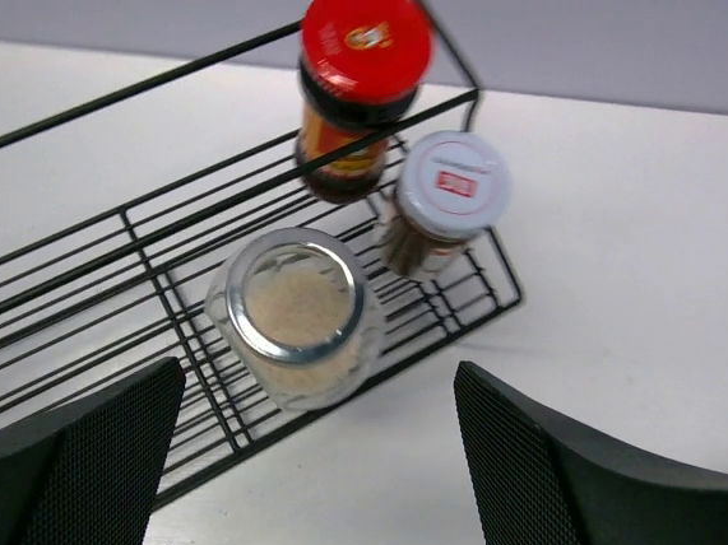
the rack at (124, 274) L/R of the jaws - left
the red-lidded brown jar at (365, 50) distance (gripper tips) - 168 millimeters
tool tip to the dark jar at (449, 194) - 160 millimeters
remaining stroke from fingertips to the rack at (124, 274) - 242 millimeters
